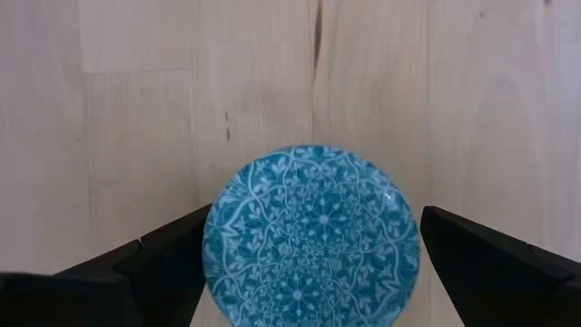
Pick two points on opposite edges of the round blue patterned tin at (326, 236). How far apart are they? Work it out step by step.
Actual size ≈ 6.3 cm
Opposite edges: (204, 236), (418, 236)
Size in the image = 418 − 204 = 214 px
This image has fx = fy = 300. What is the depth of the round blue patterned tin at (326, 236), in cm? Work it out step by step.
Distance from the camera = focal length × actual size / size in the image = 300 × 6.3 / 214 = 8.8 cm
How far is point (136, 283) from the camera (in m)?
0.06
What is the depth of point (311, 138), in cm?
12.5
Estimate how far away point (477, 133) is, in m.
0.12
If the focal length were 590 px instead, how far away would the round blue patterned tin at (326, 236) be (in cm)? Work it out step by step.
Distance from the camera = focal length × actual size / size in the image = 590 × 6.3 / 214 = 17.4 cm
